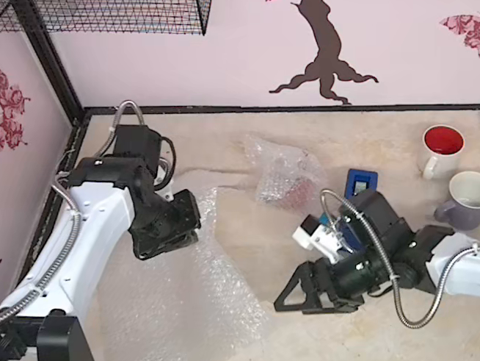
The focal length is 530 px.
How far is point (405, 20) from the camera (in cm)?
111.4
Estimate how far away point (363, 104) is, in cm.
125.0
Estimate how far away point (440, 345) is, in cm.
88.5
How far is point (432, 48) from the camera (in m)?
1.169
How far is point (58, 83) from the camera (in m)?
1.164
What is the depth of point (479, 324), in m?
0.915
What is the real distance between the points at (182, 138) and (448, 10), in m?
0.632
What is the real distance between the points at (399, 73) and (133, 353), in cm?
79.8
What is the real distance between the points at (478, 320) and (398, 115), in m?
0.499
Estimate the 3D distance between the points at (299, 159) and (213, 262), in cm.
27.5
